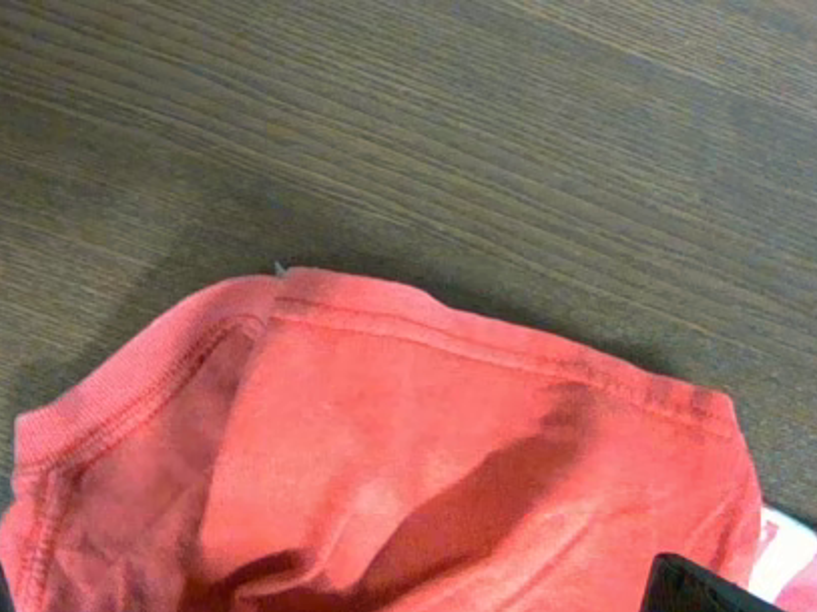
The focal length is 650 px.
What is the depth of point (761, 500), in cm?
22.7
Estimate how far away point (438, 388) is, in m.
0.22
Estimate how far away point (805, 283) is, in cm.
26.0
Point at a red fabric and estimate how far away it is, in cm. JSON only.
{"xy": [360, 488], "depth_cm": 21.2}
